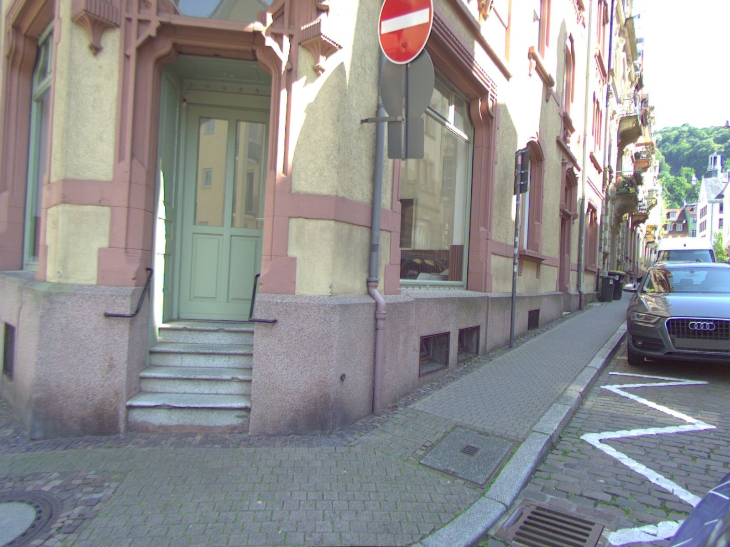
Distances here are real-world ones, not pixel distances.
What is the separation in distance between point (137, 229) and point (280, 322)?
1418 mm

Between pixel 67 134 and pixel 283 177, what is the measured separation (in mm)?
1760

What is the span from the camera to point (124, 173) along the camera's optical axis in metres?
3.67

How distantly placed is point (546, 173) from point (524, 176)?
177 cm

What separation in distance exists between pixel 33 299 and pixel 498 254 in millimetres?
6222

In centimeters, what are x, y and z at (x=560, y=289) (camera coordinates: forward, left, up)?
(1282, -550, -42)

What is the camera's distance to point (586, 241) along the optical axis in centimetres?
1637

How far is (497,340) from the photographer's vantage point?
716 centimetres

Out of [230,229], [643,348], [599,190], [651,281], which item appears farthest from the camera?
[599,190]

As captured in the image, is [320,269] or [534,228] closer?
[320,269]

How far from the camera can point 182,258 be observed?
4.69 meters

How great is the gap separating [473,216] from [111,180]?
5157 millimetres

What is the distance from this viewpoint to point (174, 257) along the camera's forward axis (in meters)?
4.56

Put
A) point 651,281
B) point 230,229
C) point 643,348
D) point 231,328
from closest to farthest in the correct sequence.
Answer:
point 231,328
point 230,229
point 643,348
point 651,281

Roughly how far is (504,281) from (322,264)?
4.82m

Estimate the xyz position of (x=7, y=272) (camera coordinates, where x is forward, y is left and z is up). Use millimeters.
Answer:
(5179, 4113, 8)

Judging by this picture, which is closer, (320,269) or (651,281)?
(320,269)

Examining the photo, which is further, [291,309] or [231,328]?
[231,328]

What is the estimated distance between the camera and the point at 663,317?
638 centimetres

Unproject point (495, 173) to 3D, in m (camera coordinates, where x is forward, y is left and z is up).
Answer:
(7.19, -2.07, 1.52)

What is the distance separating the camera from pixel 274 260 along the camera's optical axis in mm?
3808

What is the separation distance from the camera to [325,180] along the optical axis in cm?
390

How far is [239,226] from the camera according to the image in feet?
15.7
